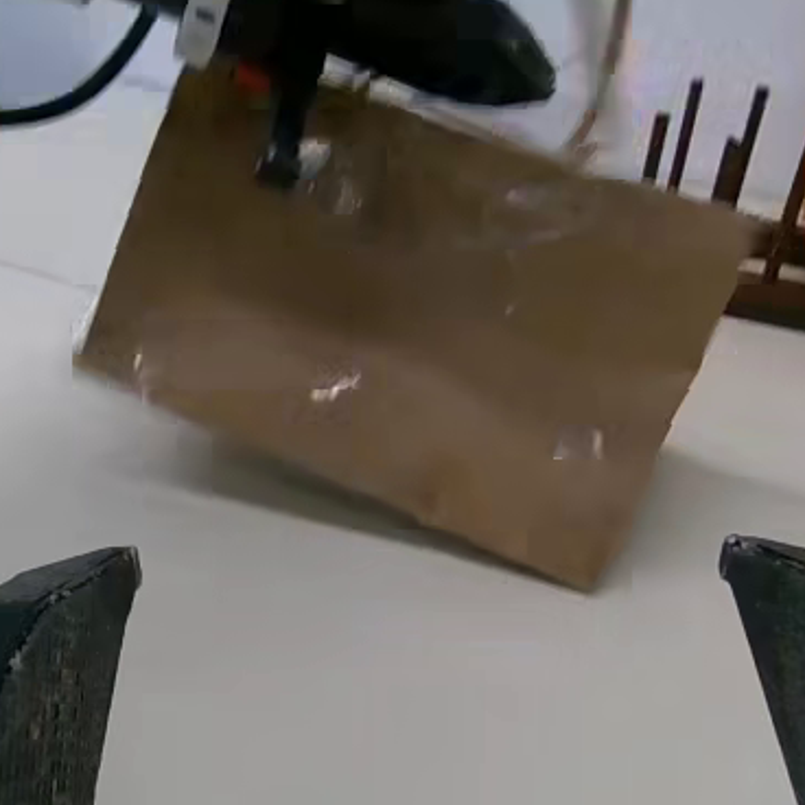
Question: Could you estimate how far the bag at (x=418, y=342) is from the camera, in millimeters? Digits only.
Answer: 279

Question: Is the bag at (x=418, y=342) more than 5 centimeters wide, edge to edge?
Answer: yep

